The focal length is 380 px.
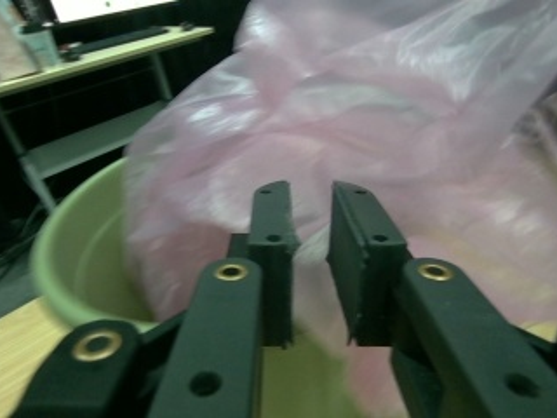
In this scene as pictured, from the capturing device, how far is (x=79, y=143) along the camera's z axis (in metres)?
1.866

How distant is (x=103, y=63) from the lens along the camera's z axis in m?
1.457

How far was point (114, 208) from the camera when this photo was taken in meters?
0.286

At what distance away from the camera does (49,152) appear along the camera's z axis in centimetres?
178.1

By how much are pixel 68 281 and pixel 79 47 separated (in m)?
1.691

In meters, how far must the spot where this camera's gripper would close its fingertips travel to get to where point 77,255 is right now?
0.191

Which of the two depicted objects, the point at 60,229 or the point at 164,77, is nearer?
the point at 60,229

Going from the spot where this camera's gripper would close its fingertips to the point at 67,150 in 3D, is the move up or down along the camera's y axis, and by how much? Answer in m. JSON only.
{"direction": "up", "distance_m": 0.291}

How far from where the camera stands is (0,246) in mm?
1697

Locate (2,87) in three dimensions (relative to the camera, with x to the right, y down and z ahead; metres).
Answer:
(-0.917, -0.402, 1.249)

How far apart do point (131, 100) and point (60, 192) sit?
62.6 cm

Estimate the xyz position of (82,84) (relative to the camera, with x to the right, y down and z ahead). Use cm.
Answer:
(-97.4, -61.9, 187.2)

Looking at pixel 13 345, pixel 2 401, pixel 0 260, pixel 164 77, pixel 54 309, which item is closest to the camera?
pixel 54 309

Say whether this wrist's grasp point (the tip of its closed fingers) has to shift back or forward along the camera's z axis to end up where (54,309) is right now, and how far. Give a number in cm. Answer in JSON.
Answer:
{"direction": "forward", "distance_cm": 5.6}

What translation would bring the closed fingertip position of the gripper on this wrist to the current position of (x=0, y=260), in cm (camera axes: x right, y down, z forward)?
(-125.0, 22.2, 156.6)

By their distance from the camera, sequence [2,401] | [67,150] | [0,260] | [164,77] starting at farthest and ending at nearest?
1. [164,77]
2. [67,150]
3. [0,260]
4. [2,401]

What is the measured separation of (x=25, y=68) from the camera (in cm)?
128.4

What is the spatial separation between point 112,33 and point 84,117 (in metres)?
0.440

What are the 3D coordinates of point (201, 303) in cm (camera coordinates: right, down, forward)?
(-1.3, 1.7, 6.6)

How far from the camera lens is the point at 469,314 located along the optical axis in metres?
0.063

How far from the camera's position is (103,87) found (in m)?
1.940

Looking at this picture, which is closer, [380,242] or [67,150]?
[380,242]

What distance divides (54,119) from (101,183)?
1.896m

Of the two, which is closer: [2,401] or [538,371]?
[538,371]

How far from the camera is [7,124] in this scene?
158.3 cm

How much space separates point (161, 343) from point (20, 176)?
2053 millimetres
